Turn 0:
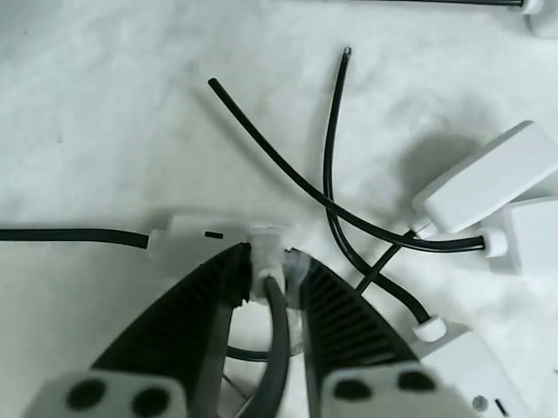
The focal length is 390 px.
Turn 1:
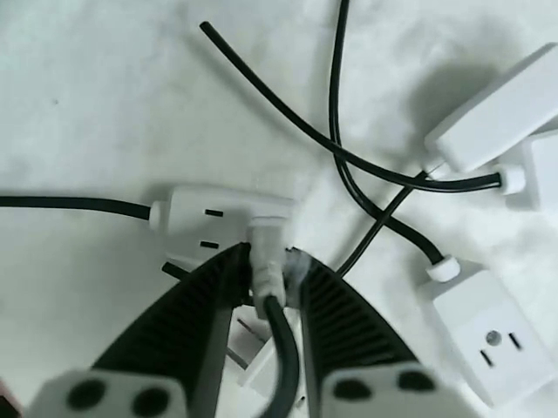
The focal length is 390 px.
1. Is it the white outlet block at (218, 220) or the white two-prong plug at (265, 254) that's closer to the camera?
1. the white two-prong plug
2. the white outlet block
1. the white two-prong plug
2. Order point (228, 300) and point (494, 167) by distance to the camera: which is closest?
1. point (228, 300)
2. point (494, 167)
1. point (228, 300)
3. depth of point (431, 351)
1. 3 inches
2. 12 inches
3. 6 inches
3. 6 inches
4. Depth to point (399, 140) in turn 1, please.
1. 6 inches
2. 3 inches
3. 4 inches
1. 6 inches
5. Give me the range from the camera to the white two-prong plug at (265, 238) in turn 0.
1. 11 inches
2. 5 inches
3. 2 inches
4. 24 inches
2. 5 inches
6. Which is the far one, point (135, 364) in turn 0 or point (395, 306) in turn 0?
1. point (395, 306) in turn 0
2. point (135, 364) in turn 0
1. point (395, 306) in turn 0
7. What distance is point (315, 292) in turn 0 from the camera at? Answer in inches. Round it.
4 inches
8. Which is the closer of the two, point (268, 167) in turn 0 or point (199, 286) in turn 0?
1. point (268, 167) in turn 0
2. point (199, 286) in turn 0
2. point (199, 286) in turn 0
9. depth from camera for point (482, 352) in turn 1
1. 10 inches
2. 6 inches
2. 6 inches
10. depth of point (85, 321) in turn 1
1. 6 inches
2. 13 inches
1. 6 inches
